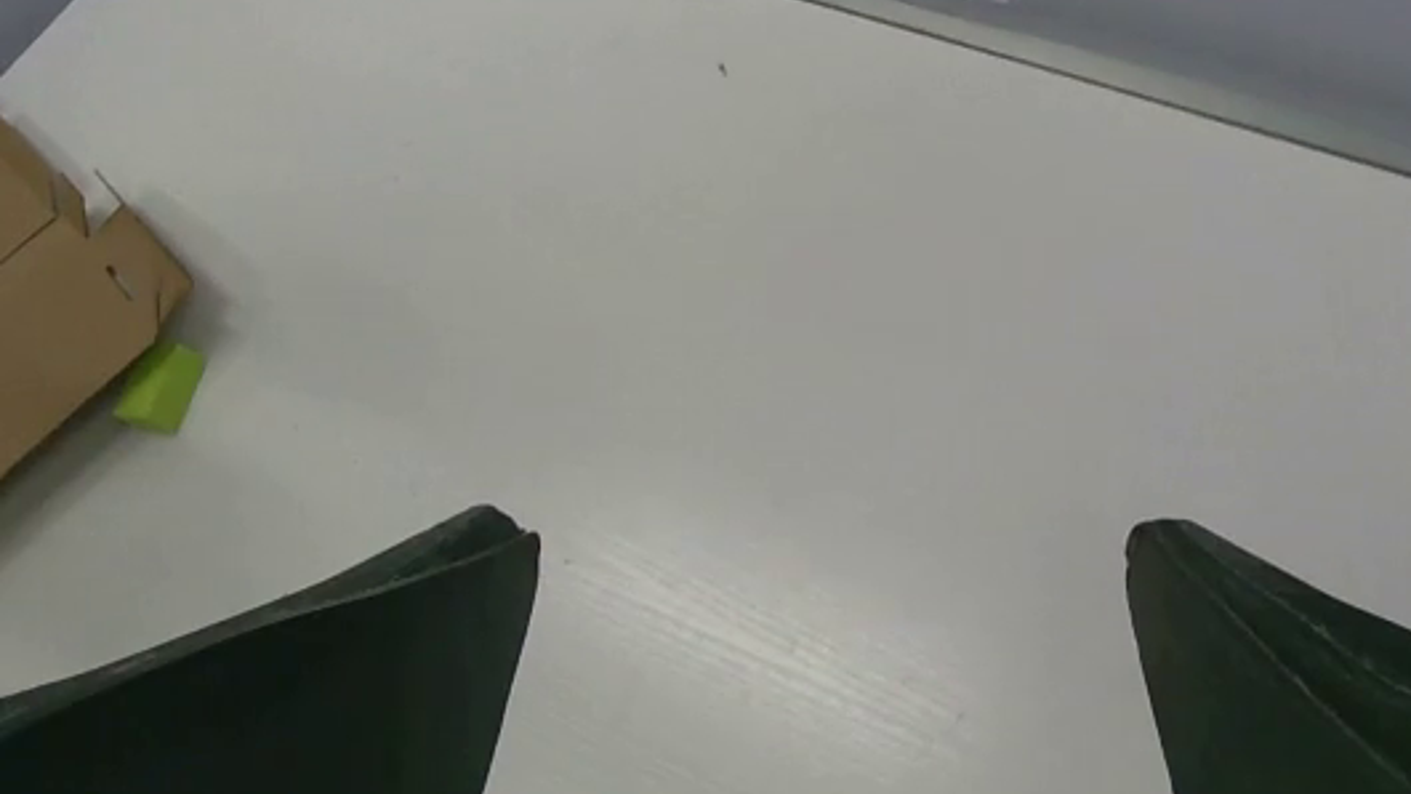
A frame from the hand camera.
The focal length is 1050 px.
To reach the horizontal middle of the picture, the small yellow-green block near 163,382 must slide right.
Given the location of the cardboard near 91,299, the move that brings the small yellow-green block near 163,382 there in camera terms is 7.3 cm to the left, 5.3 cm up and 4.0 cm forward.
